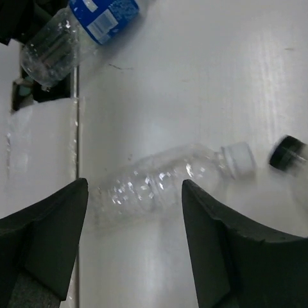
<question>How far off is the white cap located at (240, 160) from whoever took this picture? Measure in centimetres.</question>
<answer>23.8 centimetres.</answer>
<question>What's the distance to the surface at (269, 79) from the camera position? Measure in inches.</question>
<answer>10.5 inches.</answer>
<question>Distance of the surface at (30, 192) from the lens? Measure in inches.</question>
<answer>15.2 inches.</answer>
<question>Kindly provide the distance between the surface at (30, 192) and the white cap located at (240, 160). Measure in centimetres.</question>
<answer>31.8 centimetres.</answer>
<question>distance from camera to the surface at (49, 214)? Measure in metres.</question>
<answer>0.089 metres.</answer>
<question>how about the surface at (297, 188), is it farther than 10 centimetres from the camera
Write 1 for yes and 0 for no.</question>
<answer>1</answer>
